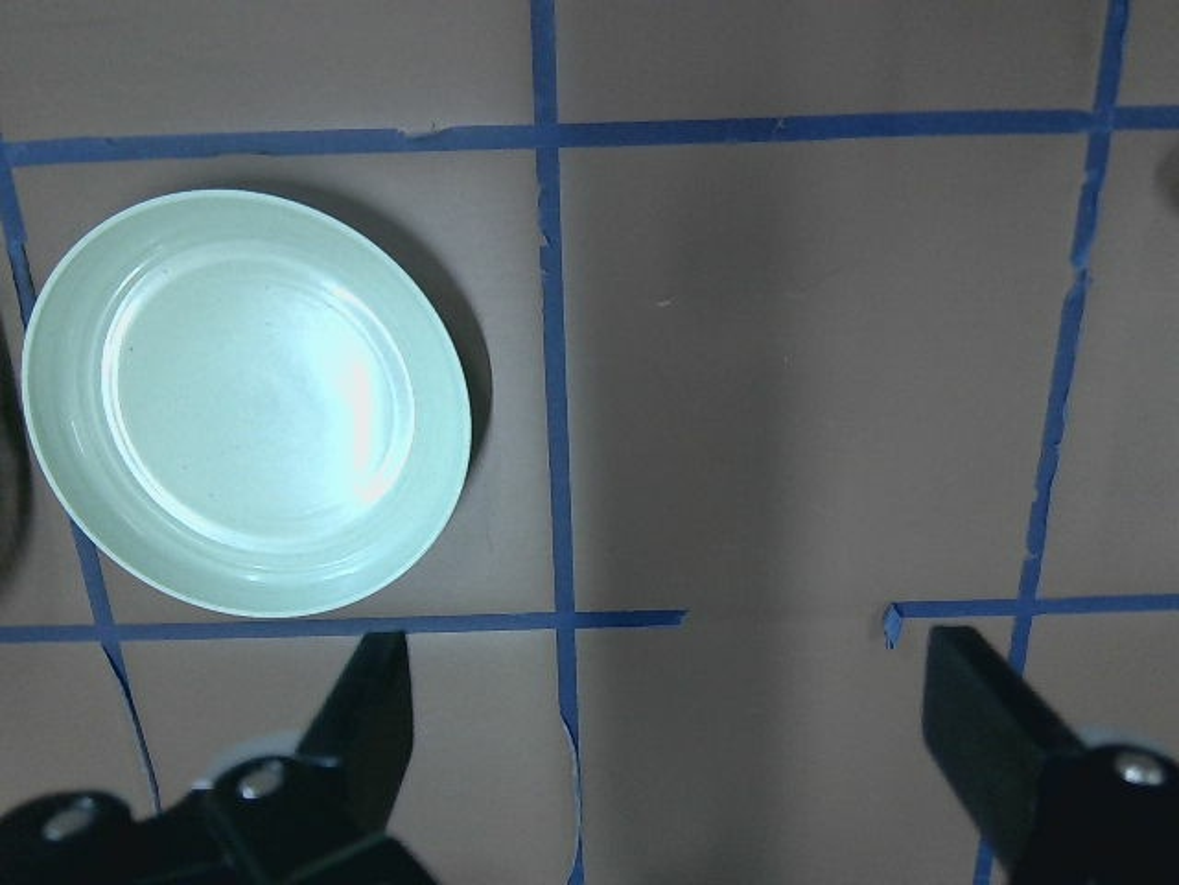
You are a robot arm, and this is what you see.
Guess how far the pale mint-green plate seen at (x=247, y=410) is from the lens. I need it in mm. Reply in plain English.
The pale mint-green plate seen at (x=247, y=410) appears at a camera distance of 403 millimeters.
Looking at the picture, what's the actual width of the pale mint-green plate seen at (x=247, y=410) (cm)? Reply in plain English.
The pale mint-green plate seen at (x=247, y=410) measures 19.6 centimeters across.
